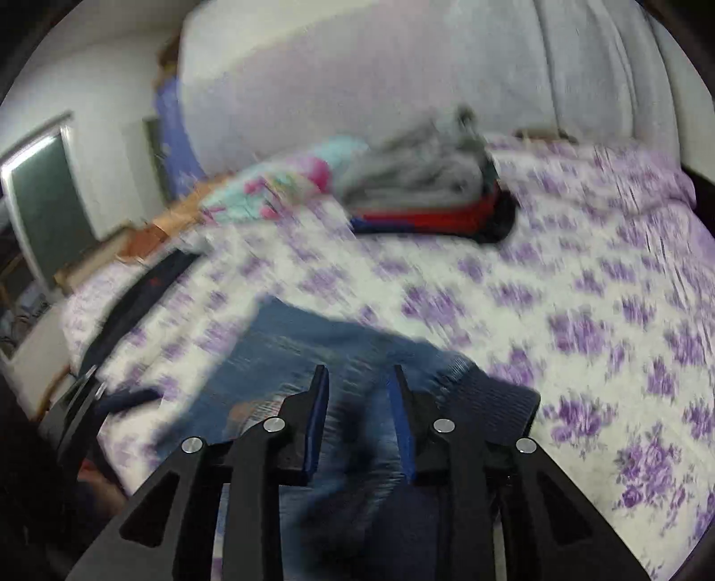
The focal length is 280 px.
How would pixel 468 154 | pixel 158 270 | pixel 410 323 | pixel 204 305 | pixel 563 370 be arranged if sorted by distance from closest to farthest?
pixel 563 370
pixel 410 323
pixel 468 154
pixel 204 305
pixel 158 270

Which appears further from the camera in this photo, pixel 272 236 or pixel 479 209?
pixel 272 236

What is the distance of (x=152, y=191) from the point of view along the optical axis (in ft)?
4.33

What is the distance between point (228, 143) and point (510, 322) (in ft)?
4.06

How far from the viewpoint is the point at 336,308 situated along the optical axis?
0.31 metres

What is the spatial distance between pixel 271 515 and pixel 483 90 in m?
0.82

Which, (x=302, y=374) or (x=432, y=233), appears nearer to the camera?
(x=302, y=374)

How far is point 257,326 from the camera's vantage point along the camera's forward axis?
202 millimetres

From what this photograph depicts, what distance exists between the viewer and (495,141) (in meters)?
0.54

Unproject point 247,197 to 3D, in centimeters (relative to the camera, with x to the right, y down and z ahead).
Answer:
(-28.3, -27.3, 62.5)

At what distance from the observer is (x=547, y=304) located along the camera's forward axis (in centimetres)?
24.1

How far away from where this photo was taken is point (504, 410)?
10.3cm

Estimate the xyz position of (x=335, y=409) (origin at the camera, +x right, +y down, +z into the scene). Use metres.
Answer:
(-0.012, 0.054, 0.134)

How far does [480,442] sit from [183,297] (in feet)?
1.52

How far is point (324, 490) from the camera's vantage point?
109mm

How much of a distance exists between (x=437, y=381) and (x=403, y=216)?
1.067 ft

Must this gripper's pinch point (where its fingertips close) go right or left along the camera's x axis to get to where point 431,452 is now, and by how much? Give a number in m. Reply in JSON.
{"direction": "right", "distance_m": 0.019}

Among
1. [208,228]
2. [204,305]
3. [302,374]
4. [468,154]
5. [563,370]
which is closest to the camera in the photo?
[302,374]

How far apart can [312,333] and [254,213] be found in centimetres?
55.2

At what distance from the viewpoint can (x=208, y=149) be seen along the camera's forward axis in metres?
0.99

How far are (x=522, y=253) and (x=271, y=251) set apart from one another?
0.41 metres

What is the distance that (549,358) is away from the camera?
0.19 metres

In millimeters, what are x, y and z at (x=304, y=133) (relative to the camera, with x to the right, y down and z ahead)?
(-193, -615, 839)

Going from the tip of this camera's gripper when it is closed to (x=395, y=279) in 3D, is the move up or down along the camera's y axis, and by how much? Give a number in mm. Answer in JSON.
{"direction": "up", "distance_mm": 66}

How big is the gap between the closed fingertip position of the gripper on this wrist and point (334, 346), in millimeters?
43

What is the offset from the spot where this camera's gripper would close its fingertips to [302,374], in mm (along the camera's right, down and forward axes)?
(-33, 4, 23)

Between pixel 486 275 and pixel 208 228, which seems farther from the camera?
pixel 208 228
